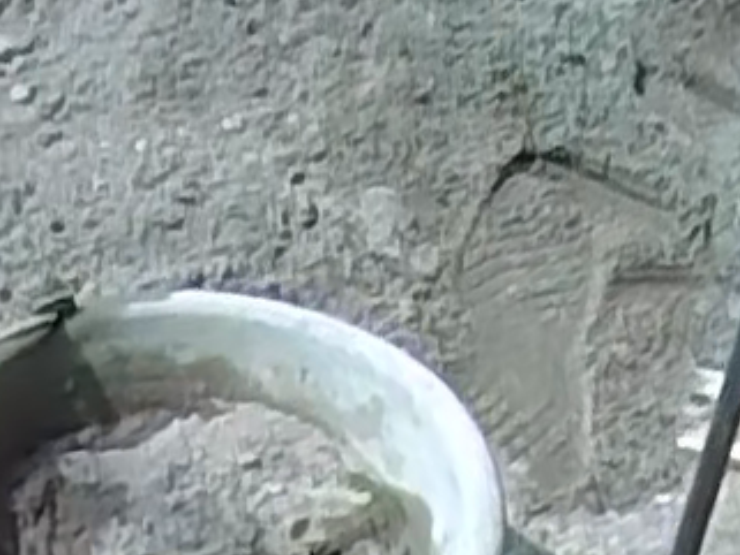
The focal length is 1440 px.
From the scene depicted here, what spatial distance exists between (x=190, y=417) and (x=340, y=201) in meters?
0.324

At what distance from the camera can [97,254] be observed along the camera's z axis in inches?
35.30

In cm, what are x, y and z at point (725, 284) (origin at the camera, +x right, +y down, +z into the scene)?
(26.9, 0.5, 109.3)

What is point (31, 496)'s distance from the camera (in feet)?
2.194

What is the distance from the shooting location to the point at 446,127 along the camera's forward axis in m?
1.066

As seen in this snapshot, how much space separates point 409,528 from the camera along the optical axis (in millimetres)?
679

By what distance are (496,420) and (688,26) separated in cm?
53.1

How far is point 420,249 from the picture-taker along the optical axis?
1000 millimetres

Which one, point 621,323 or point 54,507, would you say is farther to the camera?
point 621,323

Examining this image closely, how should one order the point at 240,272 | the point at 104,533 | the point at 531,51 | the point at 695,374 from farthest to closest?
the point at 531,51, the point at 695,374, the point at 240,272, the point at 104,533

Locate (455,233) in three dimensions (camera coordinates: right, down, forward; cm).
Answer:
(6.0, -3.1, 102.3)

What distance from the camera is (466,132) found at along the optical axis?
3.518 feet

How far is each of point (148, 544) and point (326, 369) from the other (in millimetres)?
123

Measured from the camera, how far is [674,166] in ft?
3.702

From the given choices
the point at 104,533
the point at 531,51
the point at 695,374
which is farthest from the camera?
the point at 531,51

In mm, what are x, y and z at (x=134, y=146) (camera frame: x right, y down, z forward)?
(-170, -95, 1047)

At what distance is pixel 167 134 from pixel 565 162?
0.305m

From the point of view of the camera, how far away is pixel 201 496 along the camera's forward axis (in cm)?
67.5

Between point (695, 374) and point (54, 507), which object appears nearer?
point (54, 507)

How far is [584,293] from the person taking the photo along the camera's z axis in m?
1.032

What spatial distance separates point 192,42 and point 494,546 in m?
0.626

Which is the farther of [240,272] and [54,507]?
[240,272]

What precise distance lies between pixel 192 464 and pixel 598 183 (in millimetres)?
510
